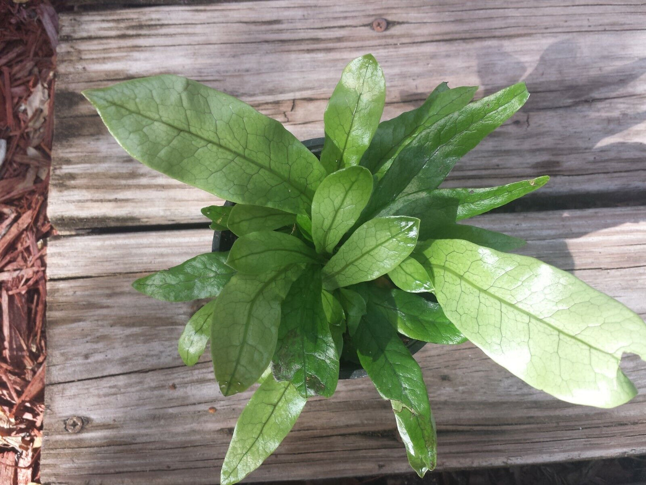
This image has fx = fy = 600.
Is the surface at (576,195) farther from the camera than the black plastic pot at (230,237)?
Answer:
Yes
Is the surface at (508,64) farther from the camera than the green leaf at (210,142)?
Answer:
Yes
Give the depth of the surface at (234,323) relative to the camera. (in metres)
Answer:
The range from the camera to the surface at (234,323) is 0.242 m.
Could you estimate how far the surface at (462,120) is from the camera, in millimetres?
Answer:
The range from the camera to the surface at (462,120) is 269 mm.
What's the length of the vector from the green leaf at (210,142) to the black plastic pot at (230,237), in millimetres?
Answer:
Measured point to point, the green leaf at (210,142) and the black plastic pot at (230,237) are 88 mm apart.
